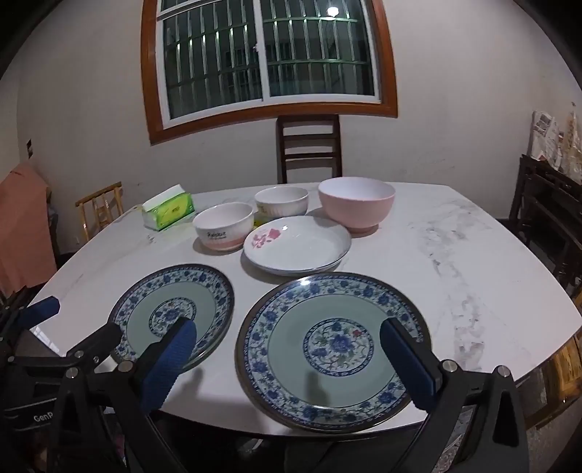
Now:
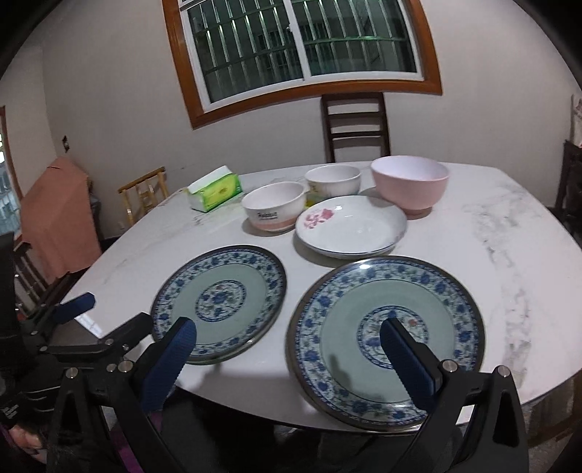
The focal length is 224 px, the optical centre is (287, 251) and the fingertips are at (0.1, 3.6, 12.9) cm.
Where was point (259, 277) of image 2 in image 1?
[208, 294]
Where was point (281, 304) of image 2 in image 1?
[229, 320]
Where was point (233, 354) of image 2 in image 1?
[185, 368]
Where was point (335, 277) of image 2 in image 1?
[280, 293]
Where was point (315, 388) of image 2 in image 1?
[265, 396]
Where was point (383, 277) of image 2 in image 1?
[327, 292]
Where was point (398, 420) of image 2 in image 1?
[349, 422]
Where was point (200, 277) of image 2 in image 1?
[152, 294]
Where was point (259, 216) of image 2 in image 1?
[209, 236]
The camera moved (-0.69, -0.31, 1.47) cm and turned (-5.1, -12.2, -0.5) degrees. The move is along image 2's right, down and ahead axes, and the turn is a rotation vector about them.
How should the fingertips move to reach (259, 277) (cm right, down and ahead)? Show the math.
Same point in image 1: (208, 294)
Lens distortion: small
With the camera's turn undone = (208, 294) rotated by (5.1, 12.2, 0.5) degrees = (259, 272)
Shift in y = 272 − 277 = -5 px, too small to triangulate
Depth by eye ≈ 29.7 cm
Right of the camera = (x − centre x) × depth ÷ focal length = (259 − 287) × 29.7 ÷ 224 = -3.7 cm
Down from the camera = (y − centre y) × depth ÷ focal length = (277 − 251) × 29.7 ÷ 224 = 3.4 cm
Offset = (right, down, depth) − fingertips = (-3.7, 3.4, 29.7) − (0.1, 3.6, 12.9) = (-3.8, -0.2, 16.8) cm
Would closing now pinch that exact spot? no
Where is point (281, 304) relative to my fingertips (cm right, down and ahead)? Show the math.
Same point in image 1: (229, 320)
Lens distortion: small
With the camera's turn undone = (229, 320) rotated by (5.1, 12.2, 0.5) degrees = (278, 297)
Shift in y = 297 − 304 = -7 px, too small to triangulate
Depth by eye ≈ 23.4 cm
Right of the camera = (x − centre x) × depth ÷ focal length = (281 − 287) × 23.4 ÷ 224 = -0.6 cm
Down from the camera = (y − centre y) × depth ÷ focal length = (304 − 251) × 23.4 ÷ 224 = 5.5 cm
Offset = (right, down, depth) − fingertips = (-0.6, 5.5, 23.4) − (0.1, 3.6, 12.9) = (-0.7, 1.9, 10.5) cm
Would closing now pinch that exact spot? no
